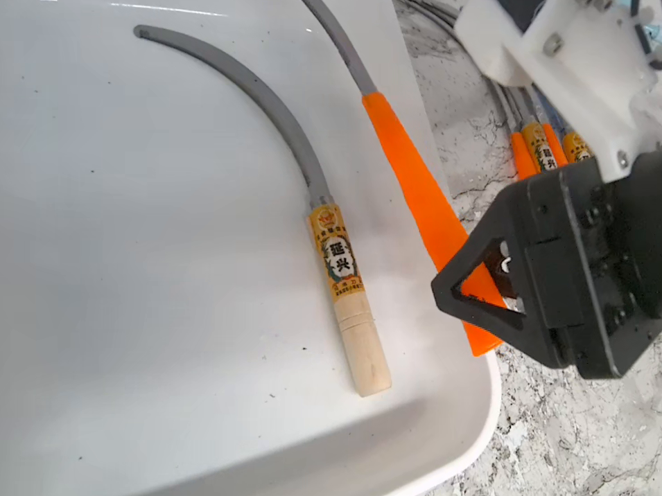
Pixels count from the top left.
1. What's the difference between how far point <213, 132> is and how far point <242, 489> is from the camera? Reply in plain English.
Estimated 7.3 centimetres.
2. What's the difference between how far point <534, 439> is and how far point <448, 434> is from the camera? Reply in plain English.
Estimated 5.5 centimetres.
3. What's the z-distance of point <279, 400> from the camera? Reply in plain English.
31.2 centimetres.
